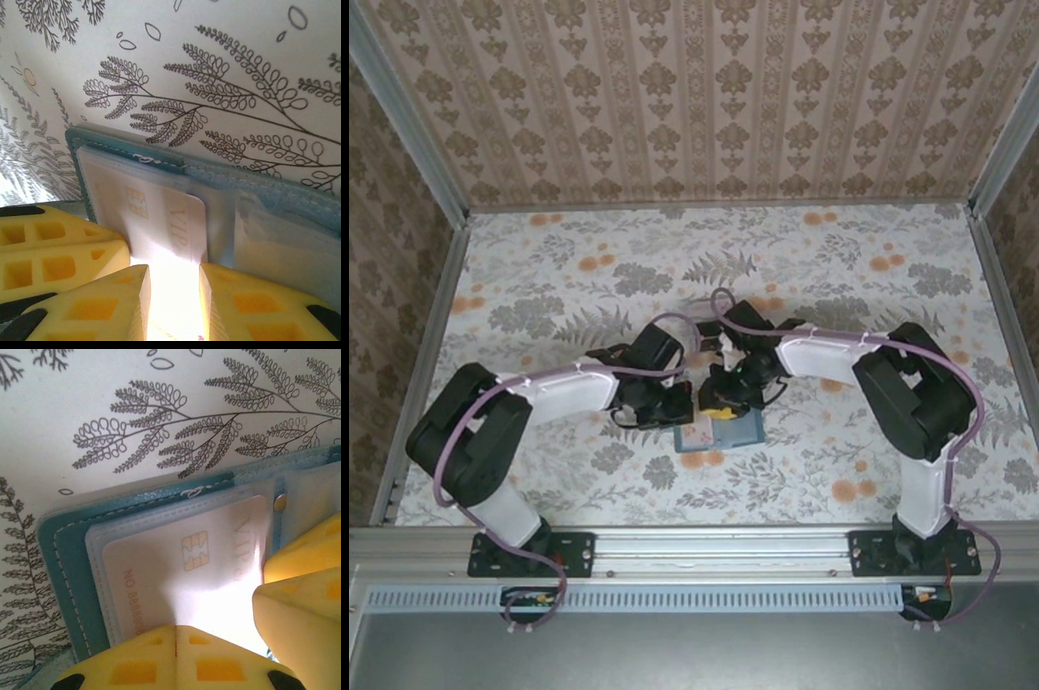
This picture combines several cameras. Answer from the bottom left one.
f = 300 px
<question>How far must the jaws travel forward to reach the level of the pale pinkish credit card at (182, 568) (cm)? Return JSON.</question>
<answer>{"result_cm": 0.6}</answer>
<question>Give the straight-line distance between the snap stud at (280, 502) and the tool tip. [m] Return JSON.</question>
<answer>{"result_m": 0.058}</answer>
